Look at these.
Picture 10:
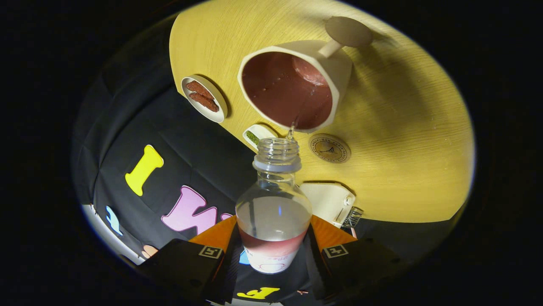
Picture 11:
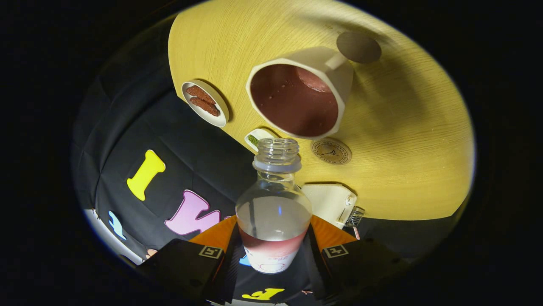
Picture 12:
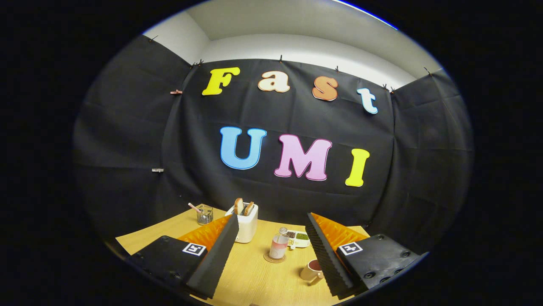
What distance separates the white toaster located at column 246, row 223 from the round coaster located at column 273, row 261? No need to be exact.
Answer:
about 216 millimeters
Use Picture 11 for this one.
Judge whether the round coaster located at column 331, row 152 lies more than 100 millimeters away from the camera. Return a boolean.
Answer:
true
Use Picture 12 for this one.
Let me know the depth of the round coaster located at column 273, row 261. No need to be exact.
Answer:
about 393 millimeters
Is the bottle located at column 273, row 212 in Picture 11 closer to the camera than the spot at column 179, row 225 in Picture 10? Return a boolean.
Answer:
true
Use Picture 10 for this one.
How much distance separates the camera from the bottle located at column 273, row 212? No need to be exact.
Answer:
about 89 millimeters
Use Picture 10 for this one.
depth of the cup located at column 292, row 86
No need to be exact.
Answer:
about 140 millimeters
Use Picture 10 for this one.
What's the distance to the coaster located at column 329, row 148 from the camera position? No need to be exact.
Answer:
about 274 millimeters
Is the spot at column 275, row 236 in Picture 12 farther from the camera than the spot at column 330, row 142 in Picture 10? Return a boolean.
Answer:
true
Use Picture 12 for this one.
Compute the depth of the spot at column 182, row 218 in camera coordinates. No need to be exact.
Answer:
about 579 millimeters
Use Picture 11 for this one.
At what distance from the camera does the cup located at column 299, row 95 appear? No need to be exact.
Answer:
about 146 millimeters
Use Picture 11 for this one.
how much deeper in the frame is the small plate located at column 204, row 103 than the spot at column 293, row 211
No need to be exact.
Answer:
about 247 millimeters
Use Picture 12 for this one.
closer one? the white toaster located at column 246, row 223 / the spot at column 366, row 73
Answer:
the white toaster located at column 246, row 223
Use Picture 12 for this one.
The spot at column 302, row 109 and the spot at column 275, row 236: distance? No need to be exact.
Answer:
about 862 millimeters
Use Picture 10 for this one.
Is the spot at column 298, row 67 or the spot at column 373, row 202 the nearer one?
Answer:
the spot at column 298, row 67
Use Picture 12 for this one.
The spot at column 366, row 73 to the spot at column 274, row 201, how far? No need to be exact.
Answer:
about 1632 millimeters
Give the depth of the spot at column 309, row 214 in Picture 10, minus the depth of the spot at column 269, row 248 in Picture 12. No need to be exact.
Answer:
-381 millimeters
